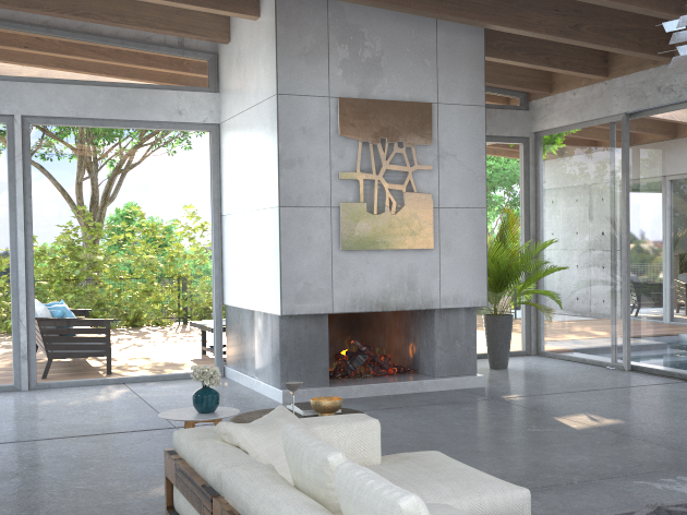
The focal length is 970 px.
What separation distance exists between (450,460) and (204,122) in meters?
6.49

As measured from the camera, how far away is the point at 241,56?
953cm

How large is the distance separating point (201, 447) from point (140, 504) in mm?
1300

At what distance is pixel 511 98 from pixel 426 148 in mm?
3176

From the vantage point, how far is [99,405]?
866 centimetres

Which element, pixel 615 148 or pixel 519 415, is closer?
pixel 519 415

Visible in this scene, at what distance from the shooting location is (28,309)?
9.78 m

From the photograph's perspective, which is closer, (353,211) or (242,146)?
(353,211)

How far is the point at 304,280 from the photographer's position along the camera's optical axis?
8.54 metres

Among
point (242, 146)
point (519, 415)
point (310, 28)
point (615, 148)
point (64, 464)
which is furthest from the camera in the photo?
point (615, 148)

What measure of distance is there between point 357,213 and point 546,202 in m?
3.69

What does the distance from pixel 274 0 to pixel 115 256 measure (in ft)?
10.6

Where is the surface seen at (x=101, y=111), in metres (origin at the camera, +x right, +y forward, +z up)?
(-2.41, 9.99, 1.46)

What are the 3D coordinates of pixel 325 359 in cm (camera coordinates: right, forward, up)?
(-16, 874, -92)

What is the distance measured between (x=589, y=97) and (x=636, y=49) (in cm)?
155

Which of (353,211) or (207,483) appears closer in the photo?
(207,483)

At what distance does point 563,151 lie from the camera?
11.2 meters

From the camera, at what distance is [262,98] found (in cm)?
887

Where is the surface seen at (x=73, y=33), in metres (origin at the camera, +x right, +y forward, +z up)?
(-2.66, 9.91, 2.22)

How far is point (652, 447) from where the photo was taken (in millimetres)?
6196

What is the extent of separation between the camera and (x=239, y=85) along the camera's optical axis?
31.6 ft

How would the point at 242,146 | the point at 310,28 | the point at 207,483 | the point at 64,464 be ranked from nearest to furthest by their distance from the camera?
1. the point at 207,483
2. the point at 64,464
3. the point at 310,28
4. the point at 242,146

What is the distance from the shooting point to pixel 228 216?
33.3ft
